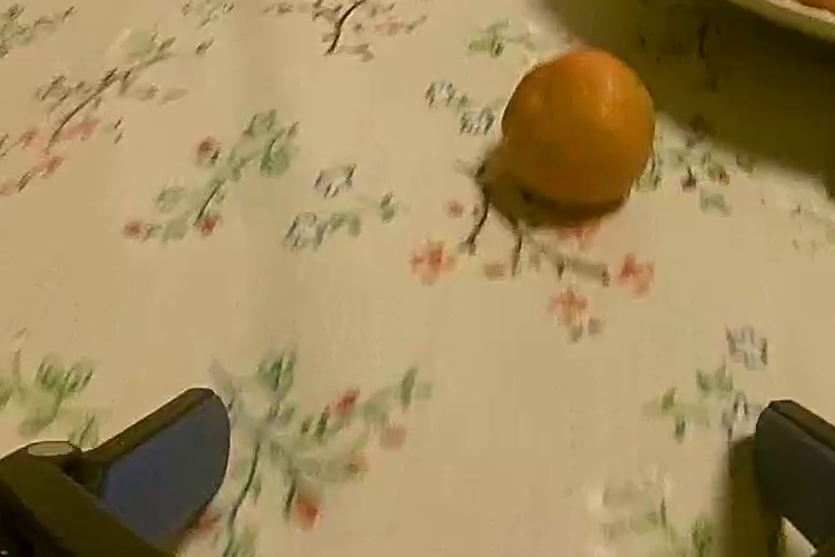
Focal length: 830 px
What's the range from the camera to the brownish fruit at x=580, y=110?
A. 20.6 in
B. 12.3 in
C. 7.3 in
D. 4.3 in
C

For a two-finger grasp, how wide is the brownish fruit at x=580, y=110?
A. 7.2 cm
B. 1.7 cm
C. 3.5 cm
C

